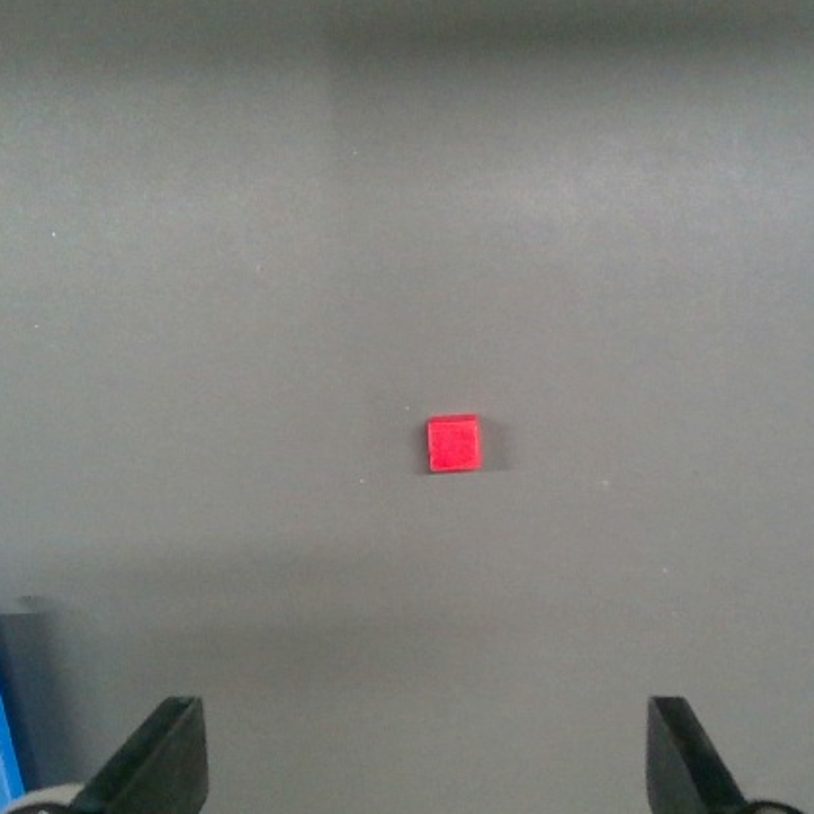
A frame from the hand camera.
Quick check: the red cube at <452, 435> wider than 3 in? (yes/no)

no

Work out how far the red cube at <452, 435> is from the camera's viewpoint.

56.9 cm

